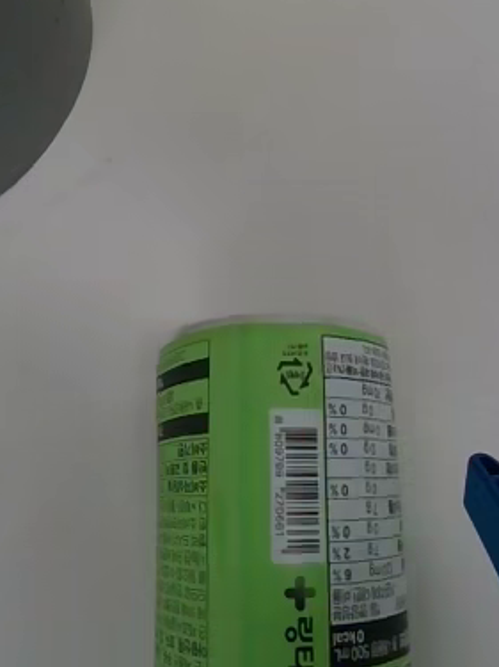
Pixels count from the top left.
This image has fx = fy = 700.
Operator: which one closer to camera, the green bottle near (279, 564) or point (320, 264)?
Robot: green bottle near (279, 564)
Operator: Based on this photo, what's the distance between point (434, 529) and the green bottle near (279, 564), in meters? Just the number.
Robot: 0.07
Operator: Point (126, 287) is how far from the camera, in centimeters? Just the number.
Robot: 24
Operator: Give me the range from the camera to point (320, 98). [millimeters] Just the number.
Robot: 243
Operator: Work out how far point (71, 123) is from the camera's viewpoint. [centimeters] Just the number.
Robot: 26
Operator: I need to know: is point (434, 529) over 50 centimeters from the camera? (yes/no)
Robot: No.
